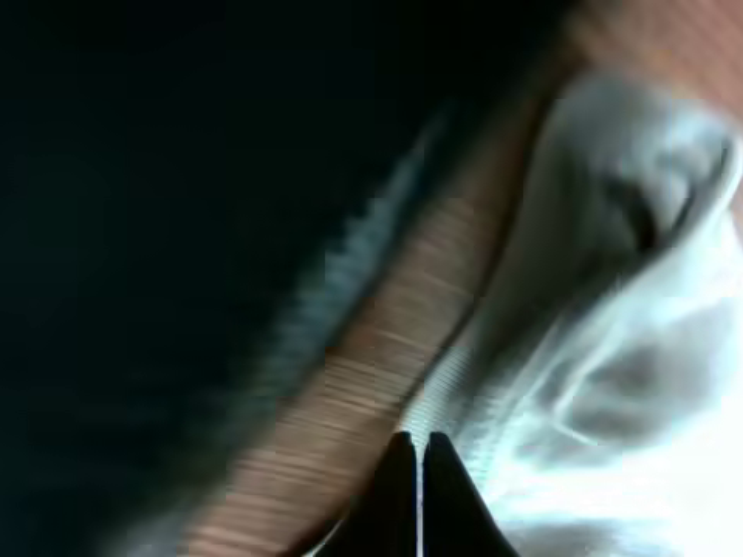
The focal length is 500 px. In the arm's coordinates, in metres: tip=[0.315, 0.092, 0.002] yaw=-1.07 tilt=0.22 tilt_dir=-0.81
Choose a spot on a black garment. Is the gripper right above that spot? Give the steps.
Black garment: at (113, 232)
Where the gripper would land: (404, 403)
Gap right in the image: about -0.049 m
Gap up in the image: about 0.043 m
Image right, in the arm's axes = (cos(yaw), sin(yaw)) = (cos(-1.07), sin(-1.07)) = (0.480, -0.877)
Image up, in the arm's axes = (-sin(yaw), cos(yaw)) = (0.877, 0.480)
Move = gap right * image right + gap up * image up = -0.049 * (0.480, -0.877) + 0.043 * (0.877, 0.480) = (0.014, 0.064) m
New position = tip + move = (0.315, 0.092) + (0.014, 0.064) = (0.329, 0.156) m
Length of the move = sqrt(0.014^2 + 0.064^2) = 0.066 m
Lined up (within 0.02 m)? 0.066 >= 0.02, so no
